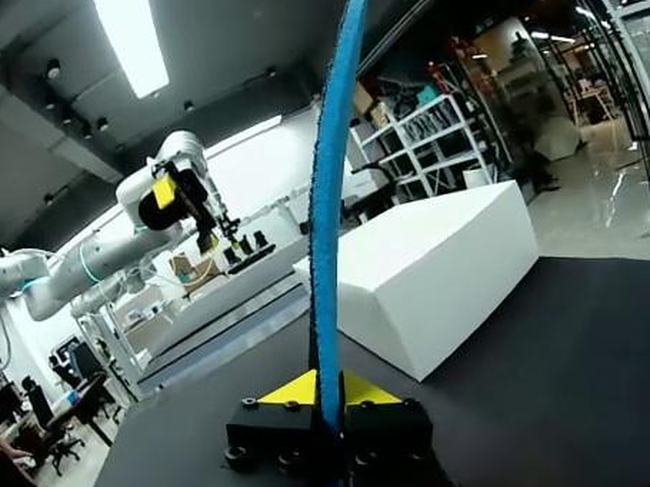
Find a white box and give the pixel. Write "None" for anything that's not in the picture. (x=439, y=269)
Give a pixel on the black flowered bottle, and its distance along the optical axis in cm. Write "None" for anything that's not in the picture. None
